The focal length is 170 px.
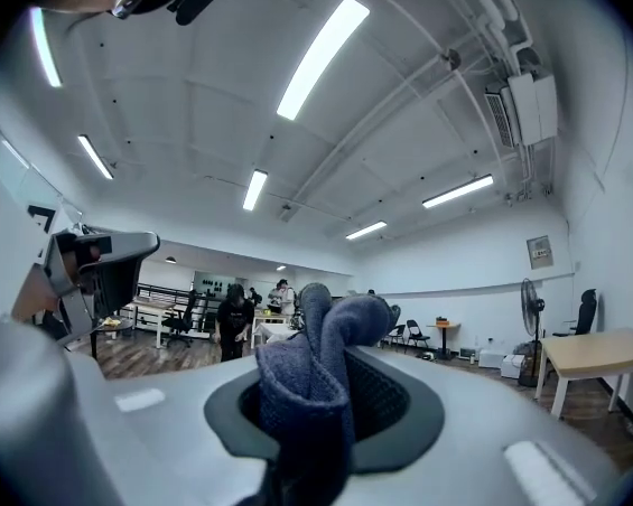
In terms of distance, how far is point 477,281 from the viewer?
8.482 feet

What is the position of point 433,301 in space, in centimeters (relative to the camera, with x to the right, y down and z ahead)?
(280.3, 115.8, 344.9)

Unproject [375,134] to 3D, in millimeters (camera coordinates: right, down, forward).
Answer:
(851, -1744, 2114)

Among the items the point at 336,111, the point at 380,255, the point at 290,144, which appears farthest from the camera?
the point at 380,255

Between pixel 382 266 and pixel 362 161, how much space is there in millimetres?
3210

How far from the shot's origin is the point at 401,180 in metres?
2.883

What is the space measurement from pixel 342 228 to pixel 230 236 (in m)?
3.109

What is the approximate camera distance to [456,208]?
2.953m

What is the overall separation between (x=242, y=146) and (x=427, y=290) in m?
4.977

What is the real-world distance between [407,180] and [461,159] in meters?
1.039

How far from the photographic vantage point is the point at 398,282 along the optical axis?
4.315 meters

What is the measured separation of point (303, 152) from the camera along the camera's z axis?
2739 millimetres

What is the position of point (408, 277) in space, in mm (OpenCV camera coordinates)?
(2423, 624, 4062)

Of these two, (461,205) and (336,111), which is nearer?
(336,111)

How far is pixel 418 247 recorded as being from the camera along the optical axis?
12.818ft

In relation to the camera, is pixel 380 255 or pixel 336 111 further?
pixel 380 255

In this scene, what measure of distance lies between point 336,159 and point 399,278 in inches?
134.51

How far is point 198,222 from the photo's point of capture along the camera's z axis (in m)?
3.582

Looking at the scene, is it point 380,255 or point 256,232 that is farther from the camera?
point 380,255

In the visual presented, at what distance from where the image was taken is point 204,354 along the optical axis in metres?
2.402

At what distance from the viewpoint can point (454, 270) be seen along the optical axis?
3.064 metres

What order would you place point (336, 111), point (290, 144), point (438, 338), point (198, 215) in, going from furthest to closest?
1. point (198, 215)
2. point (438, 338)
3. point (290, 144)
4. point (336, 111)

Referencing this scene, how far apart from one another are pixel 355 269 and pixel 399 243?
1.889 m
